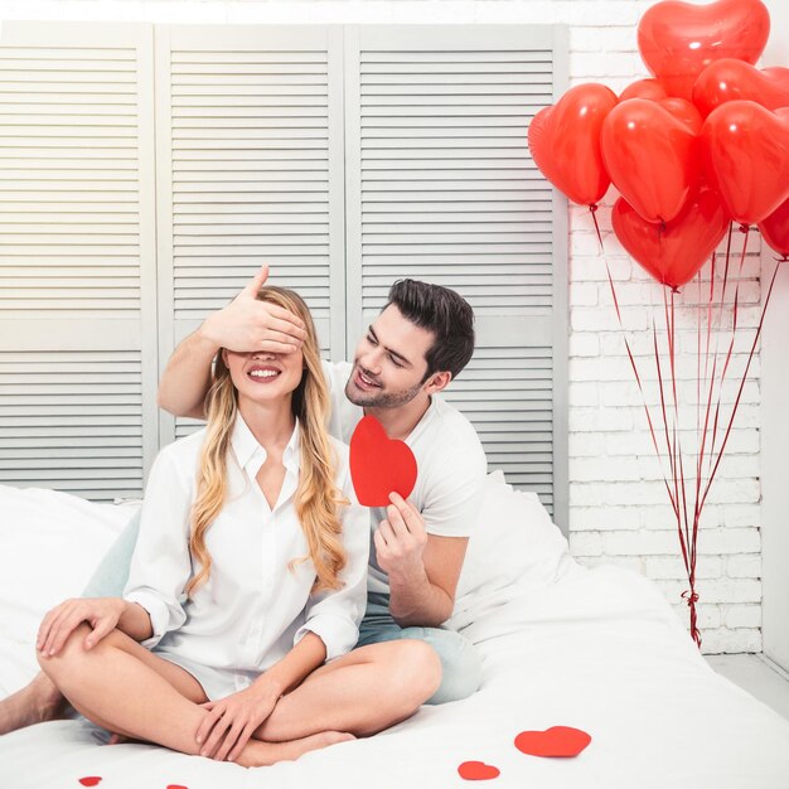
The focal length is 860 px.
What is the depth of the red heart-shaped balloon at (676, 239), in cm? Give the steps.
Edge pixels: (611, 225), (728, 225)
Actual size ≈ 31.9 cm
Size in the image = 728 − 611 = 117 px
Depth = focal length × actual size / size in the image = 860 × 31.9 / 117 = 234.5 cm
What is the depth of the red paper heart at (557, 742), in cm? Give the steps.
Edge pixels: (513, 742), (590, 742)
Actual size ≈ 11.6 cm
Size in the image = 590 − 513 = 77 px
Depth = focal length × actual size / size in the image = 860 × 11.6 / 77 = 129.6 cm
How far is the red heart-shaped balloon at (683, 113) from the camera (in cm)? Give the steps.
Edge pixels: (661, 100), (700, 133)
Actual size ≈ 13.0 cm
Size in the image = √((700 − 661)² + (133 − 100)²) = 51 px
Depth = focal length × actual size / size in the image = 860 × 13.0 / 51 = 219.2 cm
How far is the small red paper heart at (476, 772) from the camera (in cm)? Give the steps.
Edge pixels: (457, 770), (499, 770)
Actual size ≈ 5.9 cm
Size in the image = 499 − 457 = 42 px
Depth = focal length × actual size / size in the image = 860 × 5.9 / 42 = 120.8 cm
